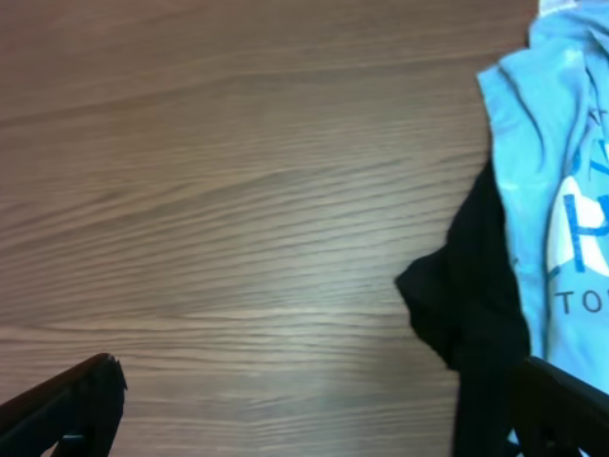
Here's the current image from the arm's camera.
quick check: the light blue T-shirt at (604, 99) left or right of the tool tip right
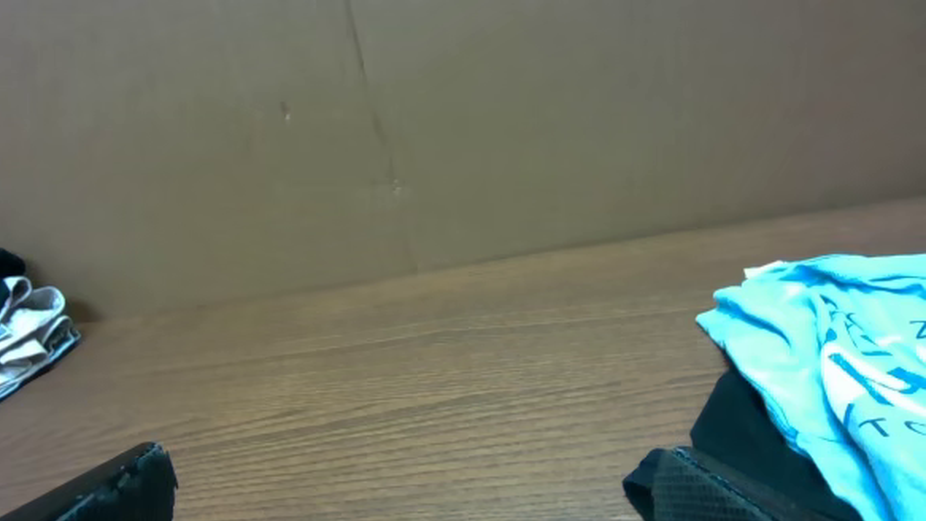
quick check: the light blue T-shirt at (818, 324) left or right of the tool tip right
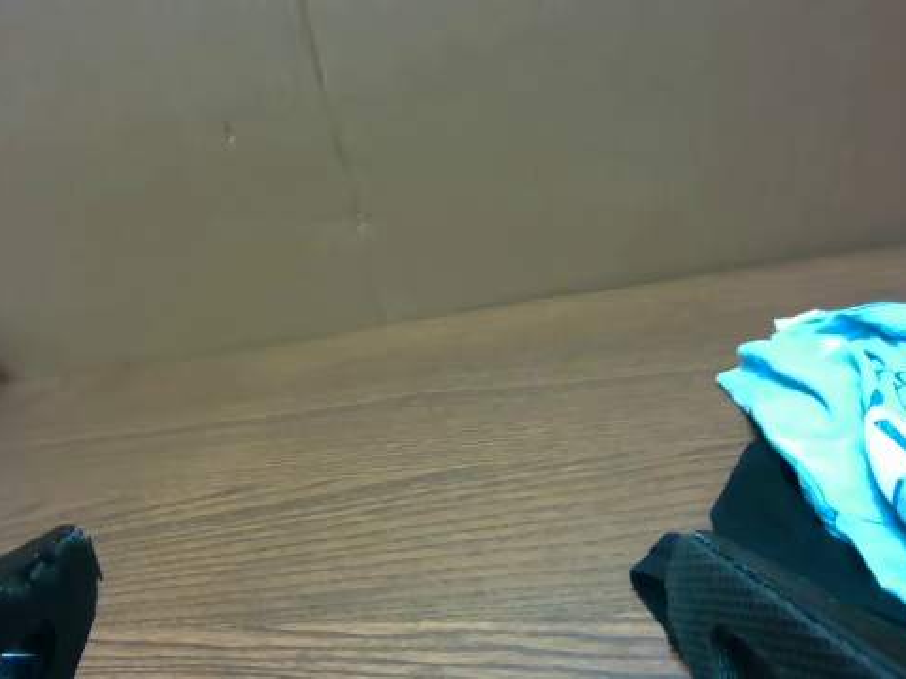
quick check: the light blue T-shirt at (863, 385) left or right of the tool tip right
